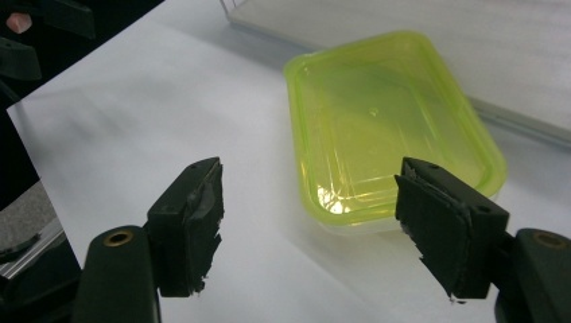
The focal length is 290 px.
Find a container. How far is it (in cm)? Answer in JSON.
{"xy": [383, 113], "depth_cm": 25.3}
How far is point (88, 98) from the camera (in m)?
0.396
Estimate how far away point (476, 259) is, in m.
0.068
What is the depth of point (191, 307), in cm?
20.7
